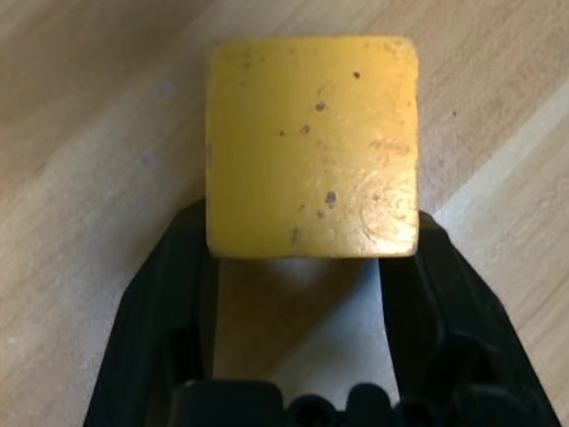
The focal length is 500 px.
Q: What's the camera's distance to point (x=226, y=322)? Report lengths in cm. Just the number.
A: 12.8
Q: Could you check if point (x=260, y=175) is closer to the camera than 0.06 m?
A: No
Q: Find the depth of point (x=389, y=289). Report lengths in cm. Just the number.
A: 10.8
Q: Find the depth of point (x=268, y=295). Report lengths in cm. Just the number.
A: 12.8
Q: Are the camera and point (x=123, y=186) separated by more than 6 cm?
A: Yes
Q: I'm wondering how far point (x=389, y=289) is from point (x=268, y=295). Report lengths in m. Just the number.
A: 0.034
